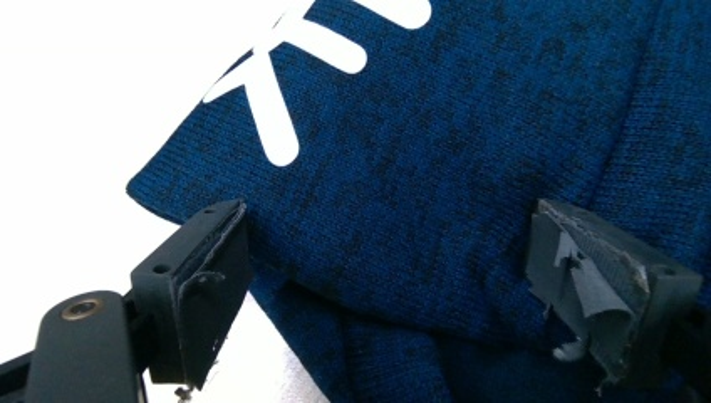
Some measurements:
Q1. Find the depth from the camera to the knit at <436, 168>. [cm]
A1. Approx. 11.1 cm.

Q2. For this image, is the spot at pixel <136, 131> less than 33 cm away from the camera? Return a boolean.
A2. True

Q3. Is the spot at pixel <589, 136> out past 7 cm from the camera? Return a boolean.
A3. True

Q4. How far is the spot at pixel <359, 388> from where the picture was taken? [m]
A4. Approx. 0.096 m.

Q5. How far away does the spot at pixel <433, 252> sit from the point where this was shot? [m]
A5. Approx. 0.105 m.

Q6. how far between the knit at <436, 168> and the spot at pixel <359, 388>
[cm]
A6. Approx. 6.6 cm.

